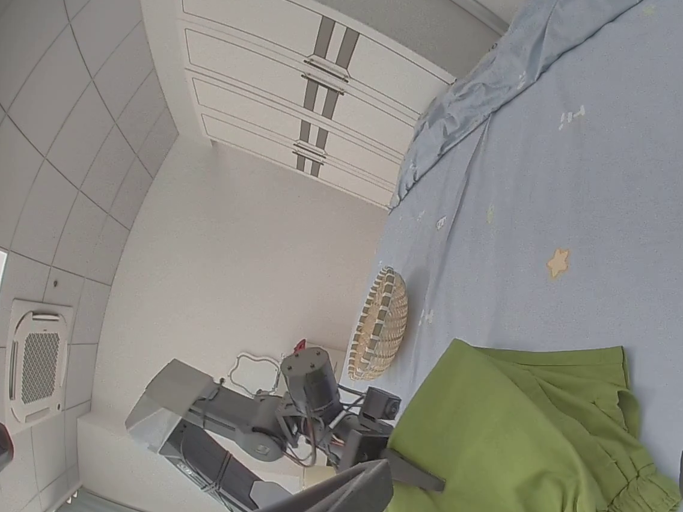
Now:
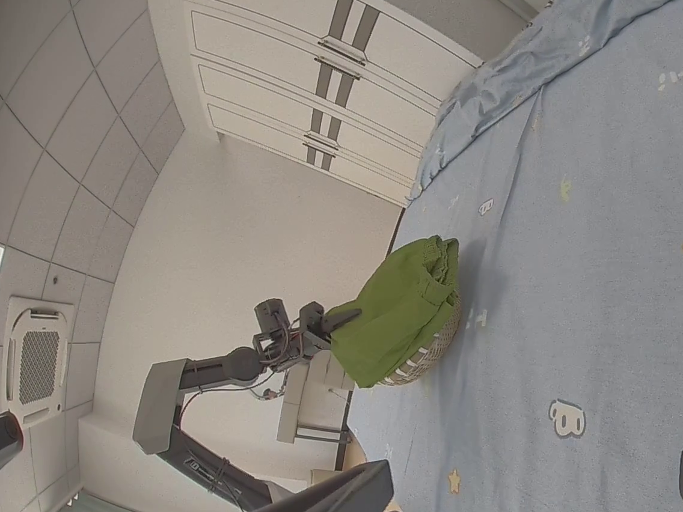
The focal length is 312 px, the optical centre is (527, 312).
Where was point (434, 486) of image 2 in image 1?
hidden
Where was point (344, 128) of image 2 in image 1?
[331, 138]
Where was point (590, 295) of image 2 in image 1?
[492, 299]
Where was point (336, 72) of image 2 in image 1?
[322, 87]
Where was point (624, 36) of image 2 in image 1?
[551, 72]
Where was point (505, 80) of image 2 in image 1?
[463, 106]
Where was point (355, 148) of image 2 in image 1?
[341, 156]
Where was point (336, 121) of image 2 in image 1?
[323, 131]
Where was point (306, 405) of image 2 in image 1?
hidden
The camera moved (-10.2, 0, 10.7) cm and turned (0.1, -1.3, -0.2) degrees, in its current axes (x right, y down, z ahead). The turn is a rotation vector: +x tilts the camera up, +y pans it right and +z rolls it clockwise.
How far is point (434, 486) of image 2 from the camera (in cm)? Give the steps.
Match in image 1: hidden, so can't triangulate
Estimated depth: about 44.2 cm
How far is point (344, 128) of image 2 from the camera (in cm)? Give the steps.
Match in image 1: (331, 138)
Lens distortion: too large to triangulate
Estimated depth: about 151.4 cm
